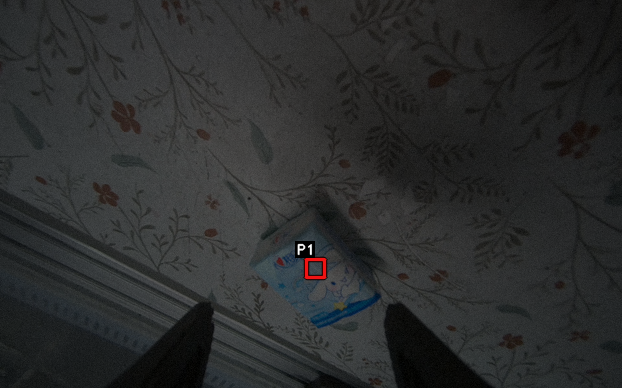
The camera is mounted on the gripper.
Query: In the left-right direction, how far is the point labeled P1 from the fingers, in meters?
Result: right 0.007
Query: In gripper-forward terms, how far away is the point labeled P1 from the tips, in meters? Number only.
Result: 0.036
